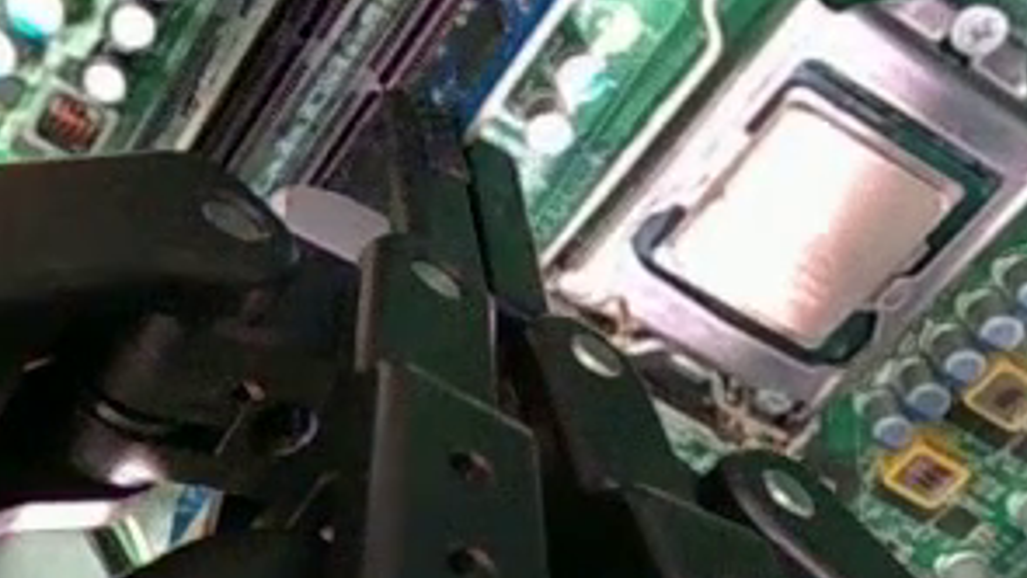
Prompt: If the camera were level and pointing due south, would the square silver processor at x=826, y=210 be toward the east or west? Answer in JSON.
Response: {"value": "west"}

Prompt: Which image direction, right or left, takes a centred tool away from the square silver processor? Answer in JSON.
Response: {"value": "left"}

